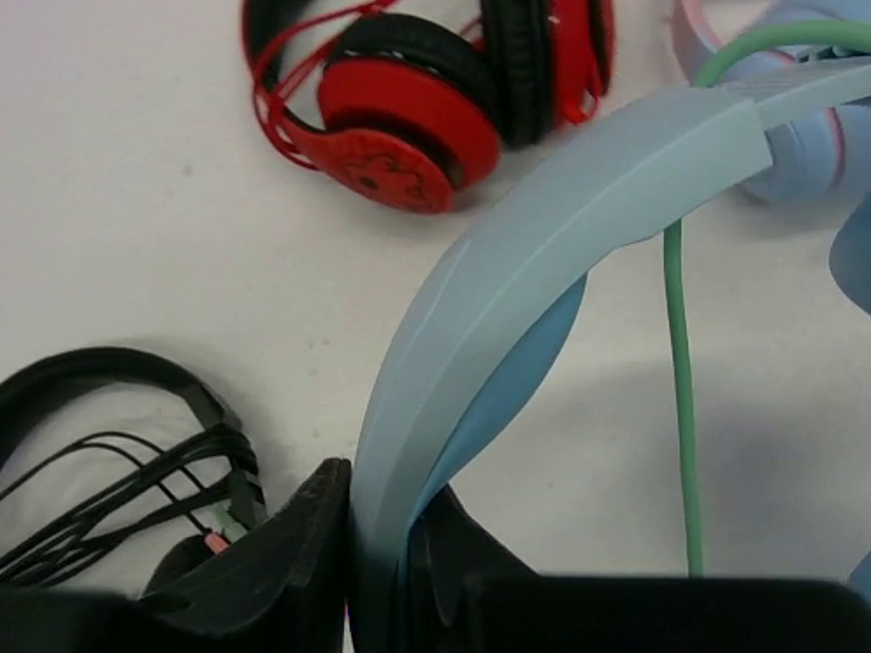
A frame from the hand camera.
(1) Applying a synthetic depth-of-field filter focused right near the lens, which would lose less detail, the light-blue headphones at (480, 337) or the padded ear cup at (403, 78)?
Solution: the light-blue headphones
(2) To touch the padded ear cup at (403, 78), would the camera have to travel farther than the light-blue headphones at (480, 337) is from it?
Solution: yes
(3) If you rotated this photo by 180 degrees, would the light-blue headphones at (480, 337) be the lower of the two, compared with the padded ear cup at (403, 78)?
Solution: no
